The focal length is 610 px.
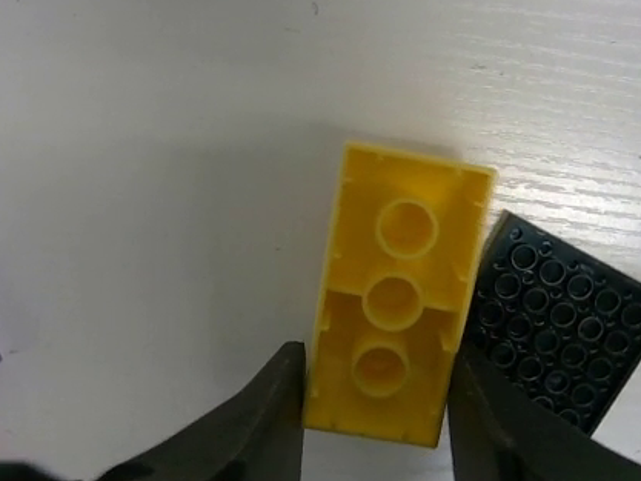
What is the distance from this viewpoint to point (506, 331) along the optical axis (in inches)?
5.55

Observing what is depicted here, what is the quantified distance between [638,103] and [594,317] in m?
0.051

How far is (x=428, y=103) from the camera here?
0.455 ft

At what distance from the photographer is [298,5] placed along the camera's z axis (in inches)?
5.40

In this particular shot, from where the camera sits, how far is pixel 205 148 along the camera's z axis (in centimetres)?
14.5

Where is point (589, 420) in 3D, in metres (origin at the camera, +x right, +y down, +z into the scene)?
(0.068, 0.046, 0.146)

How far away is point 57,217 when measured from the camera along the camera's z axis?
15.2 centimetres

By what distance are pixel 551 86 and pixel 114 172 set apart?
104mm

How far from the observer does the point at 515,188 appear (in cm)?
14.0

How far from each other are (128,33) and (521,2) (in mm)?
88

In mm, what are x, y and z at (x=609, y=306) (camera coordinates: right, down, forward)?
(70, 16, 140)

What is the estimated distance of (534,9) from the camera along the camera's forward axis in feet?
0.434

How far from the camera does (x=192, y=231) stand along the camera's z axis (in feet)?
0.490

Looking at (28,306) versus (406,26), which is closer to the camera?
(406,26)

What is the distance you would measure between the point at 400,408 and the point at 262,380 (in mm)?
32

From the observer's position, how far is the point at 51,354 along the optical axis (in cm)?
15.9

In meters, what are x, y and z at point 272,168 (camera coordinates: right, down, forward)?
(-0.011, -0.017, 0.145)

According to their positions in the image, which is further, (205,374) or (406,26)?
(205,374)

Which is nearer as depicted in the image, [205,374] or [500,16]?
[500,16]

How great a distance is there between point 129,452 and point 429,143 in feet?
0.364

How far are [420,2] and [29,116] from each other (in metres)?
0.093
